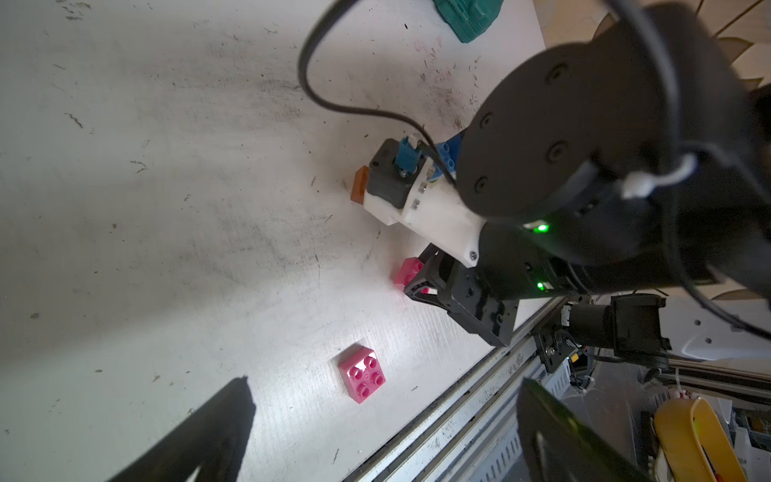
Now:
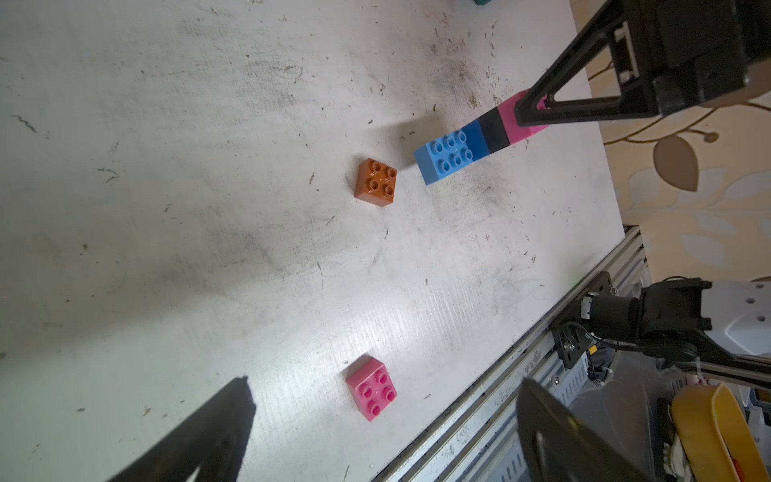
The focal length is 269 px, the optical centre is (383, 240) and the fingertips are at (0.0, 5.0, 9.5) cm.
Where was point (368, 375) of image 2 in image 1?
[359, 361]
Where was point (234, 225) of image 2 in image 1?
[243, 217]
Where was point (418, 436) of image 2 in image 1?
[405, 426]
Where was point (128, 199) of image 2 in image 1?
[153, 188]
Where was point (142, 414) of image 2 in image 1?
[152, 380]
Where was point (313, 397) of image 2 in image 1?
[307, 378]
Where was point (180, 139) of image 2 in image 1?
[201, 141]
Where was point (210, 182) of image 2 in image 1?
[224, 178]
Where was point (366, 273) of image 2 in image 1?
[359, 268]
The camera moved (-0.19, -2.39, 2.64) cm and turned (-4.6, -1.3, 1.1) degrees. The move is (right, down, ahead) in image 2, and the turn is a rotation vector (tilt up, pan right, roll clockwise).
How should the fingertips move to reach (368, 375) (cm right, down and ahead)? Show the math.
Match in image 1: (359, 361)
Lens distortion: small
Without the rotation = (359, 361) rotated by (4.6, 1.3, -1.1) degrees = (368, 336)
Parallax in y = 336 - 375 = -39 px
Pixels from centre = 336 - 240 = 96 px
Depth = (focal length * move down - pixels from centre * move ahead) / parallax = (269 * (-2.39) - 96 * 2.64) / (-39) = (-642.91 - 253.44) / (-39) = -896.35 / (-39) = 23.0 cm
Right of the camera ≈ -1.3 cm
Down from the camera ≈ 10.8 cm
From the fingertips = (right, down, depth) - fingertips = (-1.3, 10.8, 23.0) - (0.0, 5.0, 9.5) = (-1.3, 5.8, 13.5) cm
If I closed now, would that point be between the fingertips? no
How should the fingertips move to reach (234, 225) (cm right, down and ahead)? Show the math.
Match in image 1: (243, 217)
Lens distortion: small
Without the rotation = (243, 217) rotated by (4.6, 1.3, -1.1) degrees = (249, 198)
Parallax in y = 198 - 225 = -27 px
Pixels from centre = 198 - 240 = -42 px
Depth = (focal length * move down - pixels from centre * move ahead) / parallax = (269 * (-2.39) - (-42) * 2.64) / (-27) = (-642.91 - (-110.88)) / (-27) = -532.03 / (-27) = 19.7 cm
Right of the camera = (x - centre x) * depth / focal length = (234 - 383) * 19.7 / 269 = -10.9 cm
Down from the camera = (y - centre y) * depth / focal length = (225 - 240) * 19.7 / 269 = -1.1 cm
From the fingertips = (right, down, depth) - fingertips = (-10.9, -1.1, 19.7) - (0.0, 5.0, 9.5) = (-10.9, -6.1, 10.2) cm
If I closed now, would that point be between the fingertips? no
